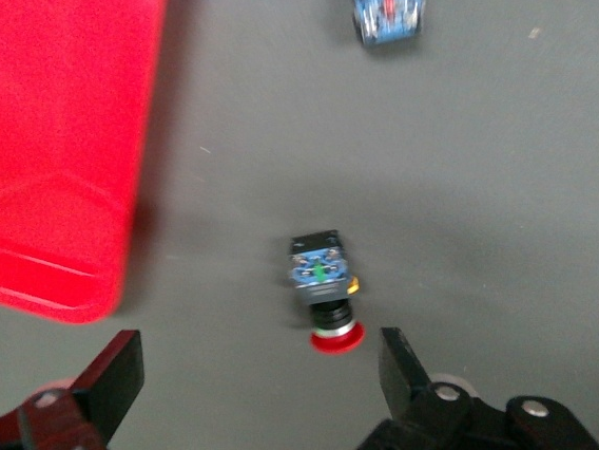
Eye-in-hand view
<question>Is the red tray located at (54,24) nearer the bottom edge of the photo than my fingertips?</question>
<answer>No.</answer>
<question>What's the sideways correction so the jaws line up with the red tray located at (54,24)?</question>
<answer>To line the gripper up with the red tray located at (54,24), it needs to move 13.6cm left.</answer>
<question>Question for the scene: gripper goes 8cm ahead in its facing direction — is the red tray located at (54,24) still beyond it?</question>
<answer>Yes</answer>
